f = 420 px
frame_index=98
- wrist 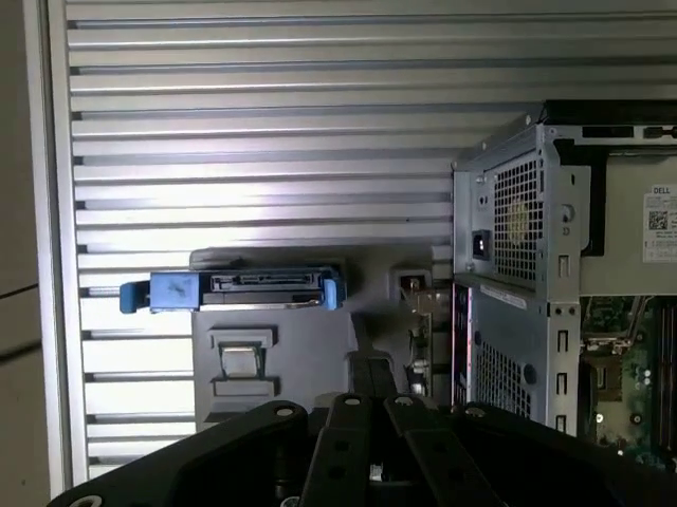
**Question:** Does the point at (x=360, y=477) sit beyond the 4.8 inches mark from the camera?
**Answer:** no

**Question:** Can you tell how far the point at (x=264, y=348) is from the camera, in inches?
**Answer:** about 14.7 inches

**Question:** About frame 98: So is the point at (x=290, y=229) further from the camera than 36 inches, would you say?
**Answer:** no

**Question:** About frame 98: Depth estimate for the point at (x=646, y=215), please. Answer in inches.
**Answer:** about 8.8 inches

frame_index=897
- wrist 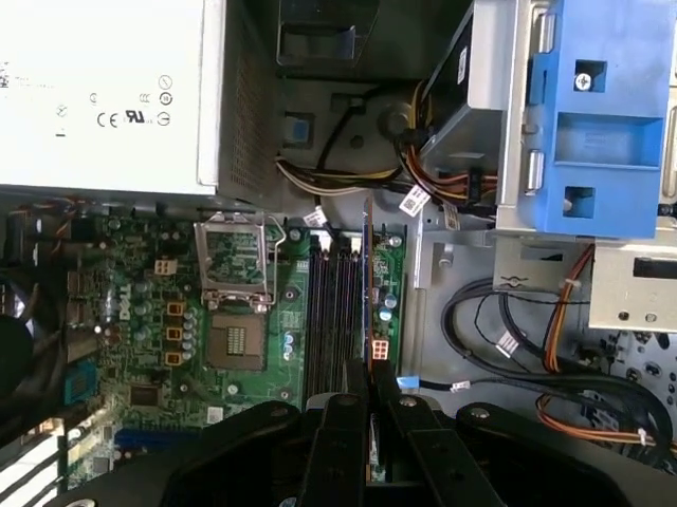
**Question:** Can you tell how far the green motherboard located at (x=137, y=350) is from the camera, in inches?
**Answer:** about 12.1 inches

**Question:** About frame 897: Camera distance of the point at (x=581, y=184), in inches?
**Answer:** about 5.7 inches

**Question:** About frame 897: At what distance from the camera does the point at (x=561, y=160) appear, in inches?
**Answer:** about 5.9 inches

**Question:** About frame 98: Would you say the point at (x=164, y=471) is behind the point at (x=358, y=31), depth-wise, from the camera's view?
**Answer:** no

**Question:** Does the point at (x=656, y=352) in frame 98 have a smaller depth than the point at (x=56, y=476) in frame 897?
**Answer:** no

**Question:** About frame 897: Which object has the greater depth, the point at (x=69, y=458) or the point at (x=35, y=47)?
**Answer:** the point at (x=69, y=458)

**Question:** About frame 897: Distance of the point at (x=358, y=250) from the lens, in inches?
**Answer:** about 11.5 inches

